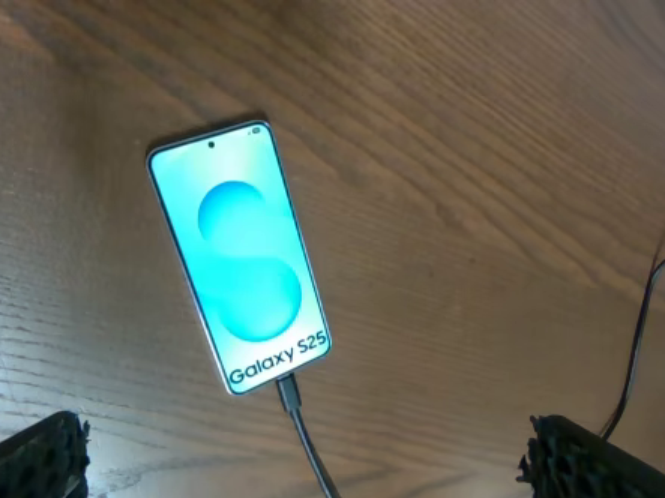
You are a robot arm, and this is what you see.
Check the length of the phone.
approximately 0.145 metres

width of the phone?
approximately 0.068 metres

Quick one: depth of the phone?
approximately 0.257 metres

